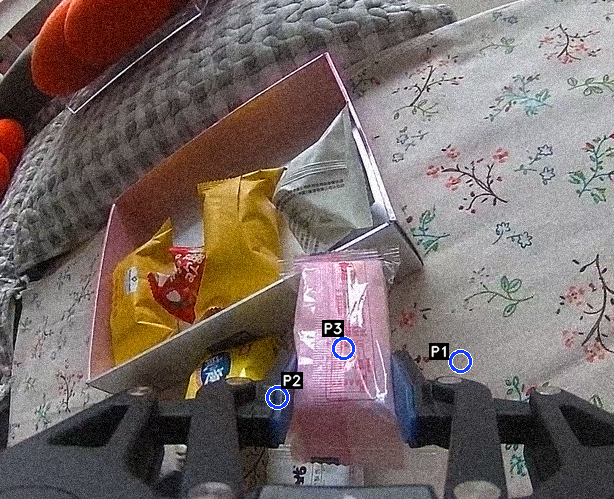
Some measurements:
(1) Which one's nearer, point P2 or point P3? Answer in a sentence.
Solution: That would be point P2.
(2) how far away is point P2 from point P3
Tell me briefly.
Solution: Roughly 3.9 cm.
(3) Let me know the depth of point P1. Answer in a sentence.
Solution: It's roughly 20.9 cm from the lens.
